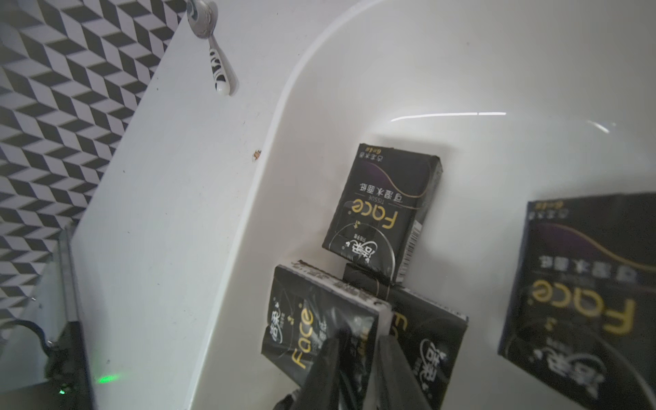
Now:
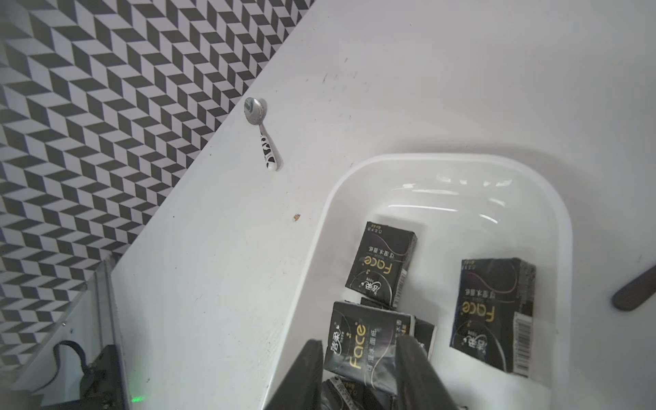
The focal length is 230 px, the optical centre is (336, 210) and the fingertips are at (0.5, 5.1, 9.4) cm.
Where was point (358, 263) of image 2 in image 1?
[343, 210]
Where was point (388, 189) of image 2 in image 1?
[395, 87]
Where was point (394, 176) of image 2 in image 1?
[398, 57]
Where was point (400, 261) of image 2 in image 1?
[413, 207]
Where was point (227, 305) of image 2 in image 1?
[181, 275]
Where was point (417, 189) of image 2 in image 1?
[445, 81]
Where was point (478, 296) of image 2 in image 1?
[578, 273]
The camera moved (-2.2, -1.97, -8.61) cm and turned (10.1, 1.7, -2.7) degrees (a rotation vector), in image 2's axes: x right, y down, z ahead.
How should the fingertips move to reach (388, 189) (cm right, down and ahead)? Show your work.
Same point in image 1: (395, 87)
Lens distortion: small
Corrected for the turn = (395, 87) rotated by (-10.1, -1.7, 2.7) degrees = (388, 138)
Disparity in y = 138 − 189 = -51 px
Pixels from centre = 138 − 210 = -72 px
Depth = (focal length × move down − pixels from centre × move ahead) / disparity = (230 × (-1.97) − (-72) × (-8.61)) / (-51) = (-453.1 − 619.92) / (-51) = -1073.02 / (-51) = 21.0 cm
Right of the camera = (x − centre x) × depth / focal length = (388 − 336) × 21.0 / 230 = 4.7 cm
Down from the camera = (y − centre y) × depth / focal length = (189 − 210) × 21.0 / 230 = -1.9 cm
From the fingertips = (right, down, depth) − fingertips = (4.7, -1.9, 21.0) − (0.5, 5.1, 9.4) = (4.2, -7.0, 11.6) cm
Would the fingertips close on that exact spot? no
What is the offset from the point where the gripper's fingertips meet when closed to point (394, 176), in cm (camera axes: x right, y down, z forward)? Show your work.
Same point in image 1: (398, 57)
Lens distortion: small
Corrected for the turn = (398, 57) rotated by (-10.1, -1.7, 2.7) degrees = (391, 113)
Disparity in y = 113 − 176 = -63 px
Pixels from centre = 113 − 210 = -97 px
Depth = (focal length × move down − pixels from centre × move ahead) / disparity = (230 × (-1.97) − (-97) × (-8.61)) / (-63) = (-453.1 − 835.17) / (-63) = -1288.27 / (-63) = 20.4 cm
Right of the camera ≈ 5.2 cm
Down from the camera ≈ -2.8 cm
From the fingertips = (right, down, depth) − fingertips = (5.2, -2.8, 20.4) − (0.5, 5.1, 9.4) = (4.7, -7.9, 11.0) cm
Would the fingertips close on that exact spot? no
